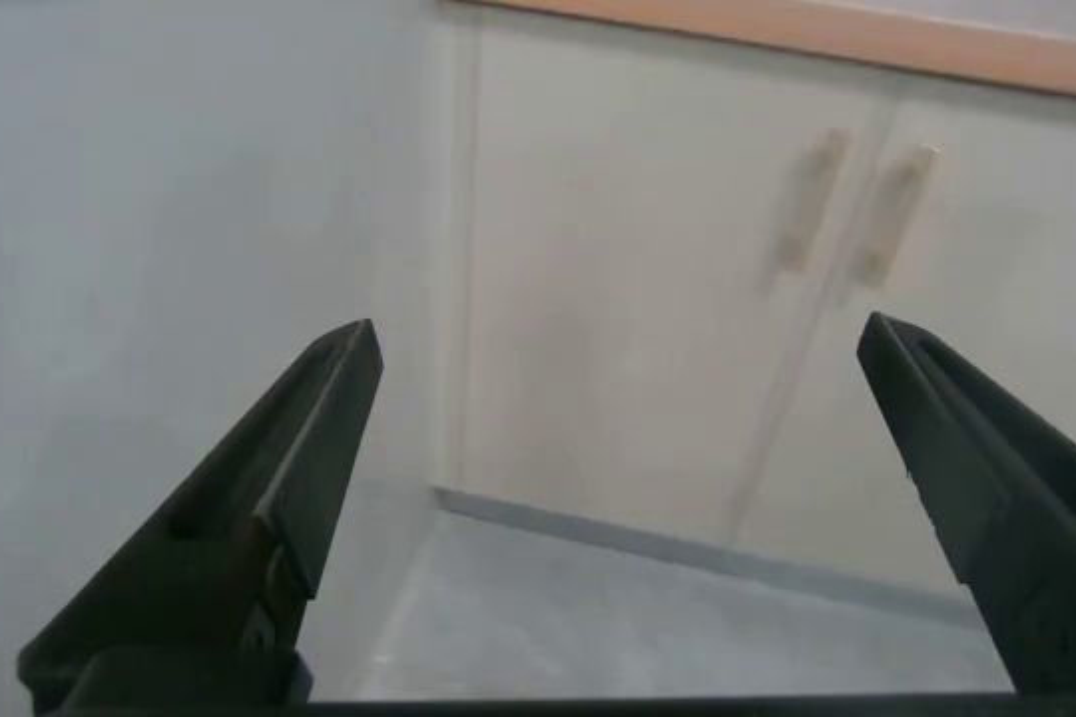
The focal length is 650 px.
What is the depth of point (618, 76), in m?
0.626
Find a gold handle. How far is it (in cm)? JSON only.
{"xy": [827, 162], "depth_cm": 63.5}
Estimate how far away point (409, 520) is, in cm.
92.4
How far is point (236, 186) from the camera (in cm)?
44.8
